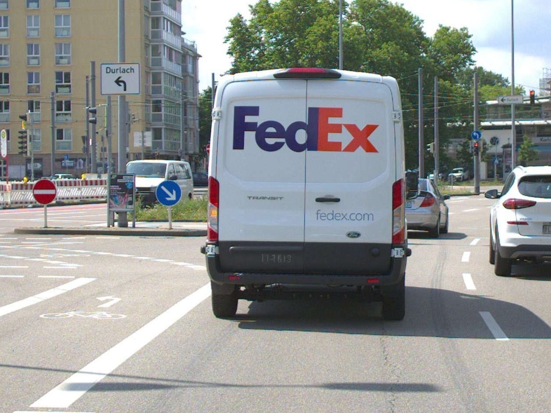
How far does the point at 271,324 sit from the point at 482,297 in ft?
14.2

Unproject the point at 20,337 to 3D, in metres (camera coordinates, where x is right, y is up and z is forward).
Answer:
(-2.33, -1.19, 13.69)

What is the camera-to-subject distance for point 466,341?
13813 mm

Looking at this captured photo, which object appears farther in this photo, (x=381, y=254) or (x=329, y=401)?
(x=381, y=254)

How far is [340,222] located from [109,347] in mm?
2586

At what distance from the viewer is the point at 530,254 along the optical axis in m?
21.1

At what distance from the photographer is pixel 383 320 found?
15.6 meters

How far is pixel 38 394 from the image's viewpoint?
10.3 metres

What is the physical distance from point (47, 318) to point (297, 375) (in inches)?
187

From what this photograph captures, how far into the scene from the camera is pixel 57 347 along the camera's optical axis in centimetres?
1289

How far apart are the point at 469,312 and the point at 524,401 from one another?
6.46 m

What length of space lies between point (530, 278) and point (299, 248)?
8.41 m

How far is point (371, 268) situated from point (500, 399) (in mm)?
3950

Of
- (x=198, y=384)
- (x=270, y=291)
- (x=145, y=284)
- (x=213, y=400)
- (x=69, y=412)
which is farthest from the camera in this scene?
(x=145, y=284)

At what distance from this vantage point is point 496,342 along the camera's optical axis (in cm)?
1380

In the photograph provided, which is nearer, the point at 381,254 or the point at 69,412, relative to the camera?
the point at 69,412

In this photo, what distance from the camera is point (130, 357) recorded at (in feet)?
40.4

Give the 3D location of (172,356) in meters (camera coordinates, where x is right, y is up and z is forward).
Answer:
(-0.85, -1.23, 12.38)

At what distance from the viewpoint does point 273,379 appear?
11180 mm

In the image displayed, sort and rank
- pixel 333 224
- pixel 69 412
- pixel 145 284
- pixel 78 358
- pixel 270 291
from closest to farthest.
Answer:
1. pixel 69 412
2. pixel 78 358
3. pixel 333 224
4. pixel 270 291
5. pixel 145 284

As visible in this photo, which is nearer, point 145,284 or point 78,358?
point 78,358

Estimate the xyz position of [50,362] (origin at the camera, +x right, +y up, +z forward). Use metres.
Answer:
(-1.79, -1.24, 11.95)

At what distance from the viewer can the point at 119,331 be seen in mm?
14196
